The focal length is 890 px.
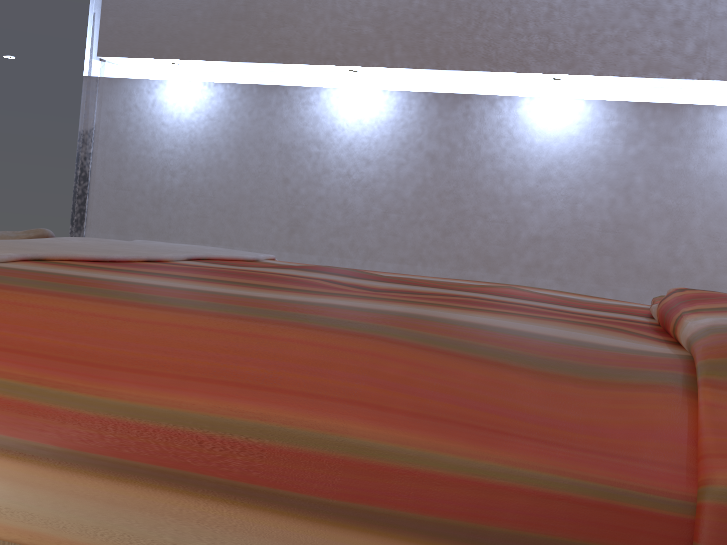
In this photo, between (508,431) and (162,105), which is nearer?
(508,431)

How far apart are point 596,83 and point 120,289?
3026mm

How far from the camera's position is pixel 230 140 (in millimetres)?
4498

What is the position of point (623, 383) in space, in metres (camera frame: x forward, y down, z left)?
(1.10, 0.14, -0.32)

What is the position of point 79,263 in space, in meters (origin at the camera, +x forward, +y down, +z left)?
(1.85, -0.02, 0.59)

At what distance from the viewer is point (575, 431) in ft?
3.46

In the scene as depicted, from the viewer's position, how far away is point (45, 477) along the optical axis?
3.86 ft

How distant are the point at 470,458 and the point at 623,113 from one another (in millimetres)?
3218

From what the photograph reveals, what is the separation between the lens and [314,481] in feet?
3.53

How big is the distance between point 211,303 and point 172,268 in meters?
0.63

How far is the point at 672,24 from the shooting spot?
3.66 m

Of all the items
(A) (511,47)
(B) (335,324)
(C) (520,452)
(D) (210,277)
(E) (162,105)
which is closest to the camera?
(C) (520,452)

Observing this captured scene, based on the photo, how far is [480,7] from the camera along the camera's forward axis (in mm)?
3896

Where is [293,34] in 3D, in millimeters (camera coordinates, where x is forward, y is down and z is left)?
(4150, -1122, 330)

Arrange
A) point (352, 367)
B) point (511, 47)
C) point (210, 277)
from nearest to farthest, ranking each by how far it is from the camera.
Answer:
point (352, 367), point (210, 277), point (511, 47)

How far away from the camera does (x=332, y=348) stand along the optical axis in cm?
117

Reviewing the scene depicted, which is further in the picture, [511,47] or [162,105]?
[162,105]

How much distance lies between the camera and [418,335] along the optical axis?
1.22 meters

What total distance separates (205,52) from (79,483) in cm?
343

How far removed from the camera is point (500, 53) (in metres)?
3.87

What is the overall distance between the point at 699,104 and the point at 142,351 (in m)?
3.28

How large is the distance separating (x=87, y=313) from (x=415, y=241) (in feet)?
9.89

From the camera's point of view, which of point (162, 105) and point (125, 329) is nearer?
point (125, 329)
